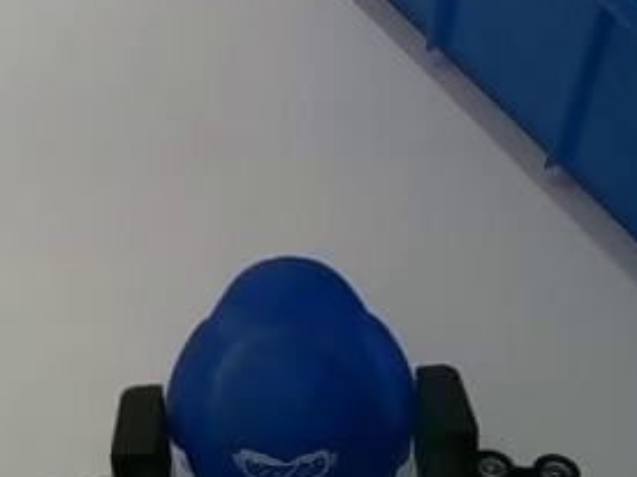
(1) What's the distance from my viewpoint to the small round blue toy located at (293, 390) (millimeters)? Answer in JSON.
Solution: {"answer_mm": 160}
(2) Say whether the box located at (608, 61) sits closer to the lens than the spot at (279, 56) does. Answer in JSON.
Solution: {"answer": true}
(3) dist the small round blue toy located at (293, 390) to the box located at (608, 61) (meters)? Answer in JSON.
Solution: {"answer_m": 0.089}
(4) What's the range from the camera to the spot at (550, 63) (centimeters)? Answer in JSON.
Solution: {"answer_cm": 20.0}
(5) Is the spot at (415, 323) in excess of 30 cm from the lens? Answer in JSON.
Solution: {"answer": false}
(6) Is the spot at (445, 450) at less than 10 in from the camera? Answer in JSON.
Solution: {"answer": true}
